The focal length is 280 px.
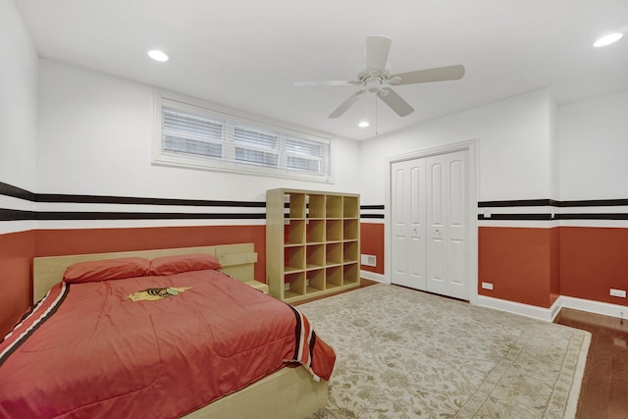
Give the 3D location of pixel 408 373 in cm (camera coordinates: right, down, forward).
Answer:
(73, 126, 216)

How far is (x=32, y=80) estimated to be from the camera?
2.50 m

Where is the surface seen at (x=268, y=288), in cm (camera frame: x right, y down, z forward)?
(-61, 106, 378)

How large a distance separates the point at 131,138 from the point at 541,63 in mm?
4277

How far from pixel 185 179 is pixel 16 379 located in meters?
2.65

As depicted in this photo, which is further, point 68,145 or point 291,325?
point 68,145

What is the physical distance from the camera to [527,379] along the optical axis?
2070 millimetres

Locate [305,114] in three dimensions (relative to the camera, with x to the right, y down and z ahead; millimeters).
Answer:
(-120, -1374, 4055)

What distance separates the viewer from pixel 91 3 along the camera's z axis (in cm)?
201

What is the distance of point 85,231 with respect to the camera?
9.38ft

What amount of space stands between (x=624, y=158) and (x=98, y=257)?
589cm

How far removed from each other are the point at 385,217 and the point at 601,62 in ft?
10.2

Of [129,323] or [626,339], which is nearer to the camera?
[129,323]

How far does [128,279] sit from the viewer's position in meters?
2.63

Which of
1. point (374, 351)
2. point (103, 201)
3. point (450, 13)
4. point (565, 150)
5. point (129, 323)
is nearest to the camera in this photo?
point (129, 323)

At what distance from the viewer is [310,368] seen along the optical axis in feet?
5.56

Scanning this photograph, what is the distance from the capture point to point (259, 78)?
3062mm

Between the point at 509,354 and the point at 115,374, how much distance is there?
287 centimetres

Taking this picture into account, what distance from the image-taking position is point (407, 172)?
15.3 ft

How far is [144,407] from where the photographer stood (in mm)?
1229

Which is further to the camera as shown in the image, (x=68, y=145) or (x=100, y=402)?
(x=68, y=145)

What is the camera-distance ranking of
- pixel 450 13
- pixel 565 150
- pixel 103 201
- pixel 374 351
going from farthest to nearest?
pixel 565 150
pixel 103 201
pixel 374 351
pixel 450 13

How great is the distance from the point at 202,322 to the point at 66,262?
2029 millimetres
